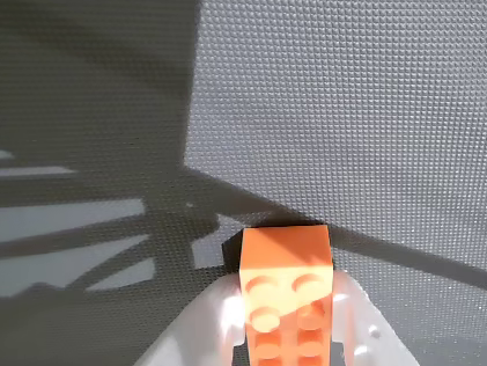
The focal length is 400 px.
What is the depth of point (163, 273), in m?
0.101
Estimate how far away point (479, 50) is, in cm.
7.9
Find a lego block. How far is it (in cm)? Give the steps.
Location: (286, 273)
Opposite edges: (245, 305), (331, 302)
Apparent size = √((331 - 245)² + (305 - 302)²) = 86 px
True size ≈ 2.0 cm
Depth = focal length × true size / apparent size = 400 × 2.0 / 86 = 9.3 cm
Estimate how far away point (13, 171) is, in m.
0.086
